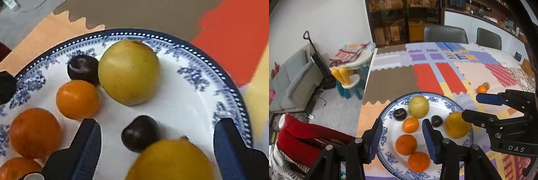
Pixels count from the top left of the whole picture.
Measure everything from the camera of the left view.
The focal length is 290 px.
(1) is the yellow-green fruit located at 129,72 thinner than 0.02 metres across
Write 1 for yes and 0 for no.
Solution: 0
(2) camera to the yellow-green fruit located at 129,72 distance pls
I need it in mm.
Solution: I'd say 206 millimetres.
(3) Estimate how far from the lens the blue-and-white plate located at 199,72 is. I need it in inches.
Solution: The depth is 9.2 inches.
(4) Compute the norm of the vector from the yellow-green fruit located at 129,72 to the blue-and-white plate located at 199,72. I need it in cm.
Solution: That's roughly 6.2 centimetres.
